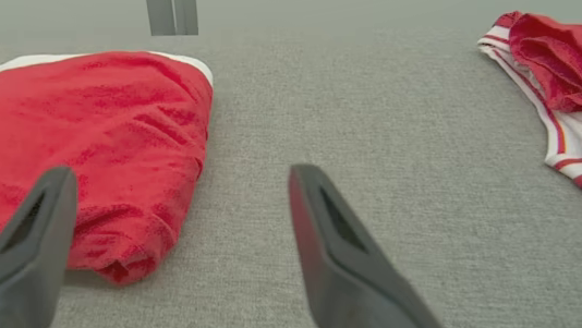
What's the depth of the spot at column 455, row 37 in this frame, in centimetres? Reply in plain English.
Seen from the camera, the spot at column 455, row 37 lies at a depth of 46.4 cm.
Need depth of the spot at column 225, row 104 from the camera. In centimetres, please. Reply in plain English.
The spot at column 225, row 104 is at a depth of 35.6 cm.
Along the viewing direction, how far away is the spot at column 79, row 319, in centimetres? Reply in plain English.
The camera sees the spot at column 79, row 319 at a depth of 21.8 cm.
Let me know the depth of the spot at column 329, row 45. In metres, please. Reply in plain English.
Along the camera's viewing axis, the spot at column 329, row 45 is 0.452 m out.
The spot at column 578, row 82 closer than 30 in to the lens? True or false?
true
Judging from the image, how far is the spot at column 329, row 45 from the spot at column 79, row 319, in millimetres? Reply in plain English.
The distance from the spot at column 329, row 45 to the spot at column 79, row 319 is 309 mm.
